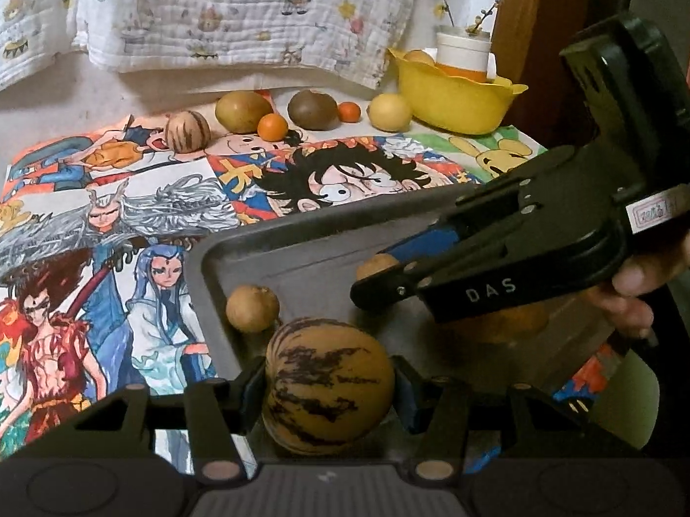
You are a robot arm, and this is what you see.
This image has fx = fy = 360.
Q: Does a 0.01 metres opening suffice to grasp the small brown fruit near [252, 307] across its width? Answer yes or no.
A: No.
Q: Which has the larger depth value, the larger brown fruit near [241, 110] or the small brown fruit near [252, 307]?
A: larger brown fruit
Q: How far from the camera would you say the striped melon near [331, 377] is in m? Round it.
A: 0.11
